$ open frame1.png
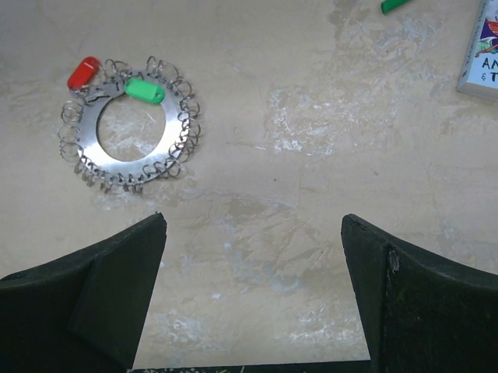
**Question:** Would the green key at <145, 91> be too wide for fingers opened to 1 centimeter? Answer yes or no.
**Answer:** yes

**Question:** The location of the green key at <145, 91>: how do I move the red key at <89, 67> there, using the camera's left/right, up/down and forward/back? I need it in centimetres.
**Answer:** 7.4 centimeters to the right, 3.3 centimeters down, 1.3 centimeters back

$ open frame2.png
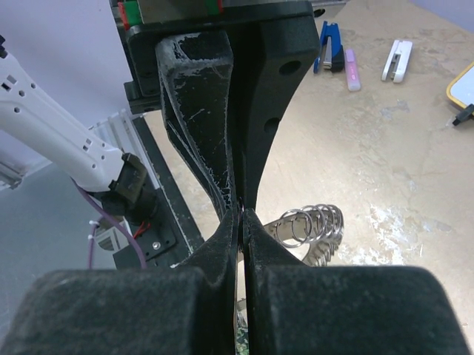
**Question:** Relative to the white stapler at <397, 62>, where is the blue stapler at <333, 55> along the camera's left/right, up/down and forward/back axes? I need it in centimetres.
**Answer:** 11.7 centimeters to the left, 3.2 centimeters up, 4.6 centimeters forward

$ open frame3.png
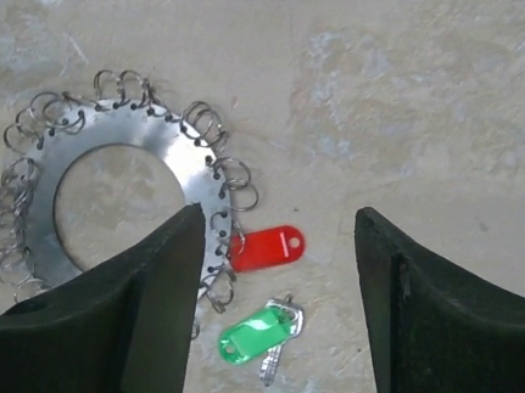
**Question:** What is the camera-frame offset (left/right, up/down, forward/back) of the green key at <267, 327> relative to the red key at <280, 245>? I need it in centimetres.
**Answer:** 0.8 centimeters to the left, 4.9 centimeters down, 0.0 centimeters forward

